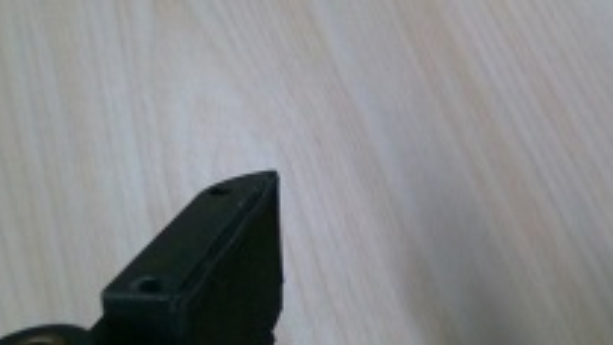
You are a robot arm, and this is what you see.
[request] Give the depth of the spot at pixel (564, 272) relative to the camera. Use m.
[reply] 0.131 m, roughly.
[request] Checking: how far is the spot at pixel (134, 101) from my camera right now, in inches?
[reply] 7.1 in or so.
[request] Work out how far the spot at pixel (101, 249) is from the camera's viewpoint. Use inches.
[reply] Maybe 6.8 in.
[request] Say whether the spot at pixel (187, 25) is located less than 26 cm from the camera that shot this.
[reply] Yep.
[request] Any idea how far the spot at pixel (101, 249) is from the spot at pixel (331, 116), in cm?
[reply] approx 6.7 cm
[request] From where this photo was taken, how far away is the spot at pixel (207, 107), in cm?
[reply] Somewhere near 17.2 cm.
